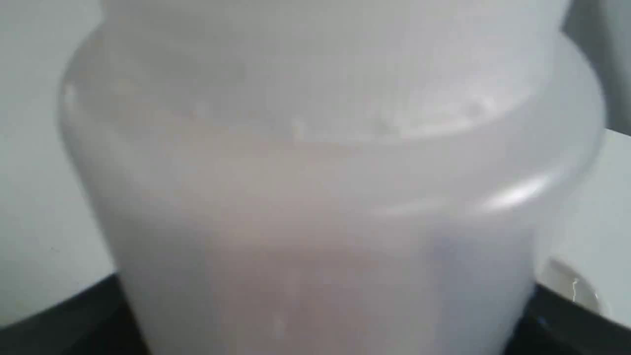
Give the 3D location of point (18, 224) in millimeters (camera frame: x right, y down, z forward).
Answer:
(-155, 30, 231)

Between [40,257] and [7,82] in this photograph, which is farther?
[7,82]

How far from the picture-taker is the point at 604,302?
0.794 feet

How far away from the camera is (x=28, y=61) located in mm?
356

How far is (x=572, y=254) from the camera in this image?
0.27 m

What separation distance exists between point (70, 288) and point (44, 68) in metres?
0.22

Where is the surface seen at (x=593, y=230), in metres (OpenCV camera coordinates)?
(0.180, 0.041, 0.288)

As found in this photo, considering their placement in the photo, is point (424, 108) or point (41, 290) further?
point (424, 108)

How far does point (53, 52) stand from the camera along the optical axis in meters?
0.37

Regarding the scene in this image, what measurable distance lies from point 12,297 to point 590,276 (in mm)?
300

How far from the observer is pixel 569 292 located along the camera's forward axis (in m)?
0.24

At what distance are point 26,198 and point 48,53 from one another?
179mm

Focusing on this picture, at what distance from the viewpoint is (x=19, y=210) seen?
23.8 centimetres

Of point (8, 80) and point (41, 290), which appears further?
point (8, 80)

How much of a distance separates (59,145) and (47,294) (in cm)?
11.5

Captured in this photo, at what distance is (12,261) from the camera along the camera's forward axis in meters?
0.21

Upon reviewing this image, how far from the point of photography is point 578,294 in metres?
0.24

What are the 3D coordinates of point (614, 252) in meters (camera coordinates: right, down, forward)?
(0.185, 0.053, 0.274)

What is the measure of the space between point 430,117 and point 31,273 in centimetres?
25.5

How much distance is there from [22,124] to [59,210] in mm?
92

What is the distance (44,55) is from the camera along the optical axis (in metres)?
0.37
